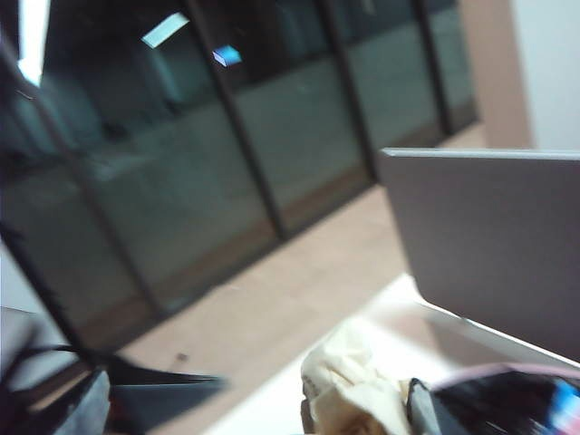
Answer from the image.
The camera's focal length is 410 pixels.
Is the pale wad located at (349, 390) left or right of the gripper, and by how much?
Roughly 0.9 in right for the pale wad located at (349, 390).

